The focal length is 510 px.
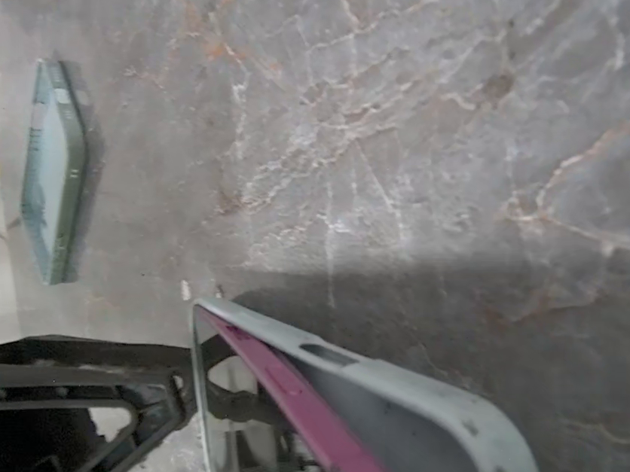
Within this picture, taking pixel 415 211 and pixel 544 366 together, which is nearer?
pixel 544 366

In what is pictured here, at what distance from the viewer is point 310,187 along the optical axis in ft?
0.488

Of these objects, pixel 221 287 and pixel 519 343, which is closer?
pixel 519 343

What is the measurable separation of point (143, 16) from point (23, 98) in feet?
0.853

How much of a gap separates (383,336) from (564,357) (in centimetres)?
4.8

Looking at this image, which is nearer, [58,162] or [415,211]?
[415,211]

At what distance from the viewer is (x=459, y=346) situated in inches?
4.32

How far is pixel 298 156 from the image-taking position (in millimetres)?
153

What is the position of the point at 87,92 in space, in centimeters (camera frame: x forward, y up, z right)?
(30.7, 7.3, -12.5)

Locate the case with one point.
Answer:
[475, 459]

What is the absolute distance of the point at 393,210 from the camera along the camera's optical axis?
12.3 centimetres

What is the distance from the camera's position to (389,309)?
0.415 feet

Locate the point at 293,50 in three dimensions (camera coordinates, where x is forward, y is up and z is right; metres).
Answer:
(0.151, 0.048, -0.005)

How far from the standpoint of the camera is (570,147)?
89 mm

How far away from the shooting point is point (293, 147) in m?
0.154

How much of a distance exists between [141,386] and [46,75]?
258 mm

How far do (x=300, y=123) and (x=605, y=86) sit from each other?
0.085 metres

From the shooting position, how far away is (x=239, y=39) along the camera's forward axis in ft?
0.570
